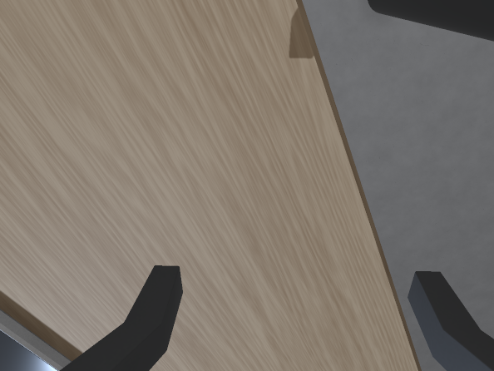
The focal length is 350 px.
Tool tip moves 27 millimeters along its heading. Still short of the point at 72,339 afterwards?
yes

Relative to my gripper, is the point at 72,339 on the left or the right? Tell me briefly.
Hmm, left.

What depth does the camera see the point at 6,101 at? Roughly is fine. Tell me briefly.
Maybe 133 millimeters.

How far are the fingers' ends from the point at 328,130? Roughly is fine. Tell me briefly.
Approximately 58 millimeters.

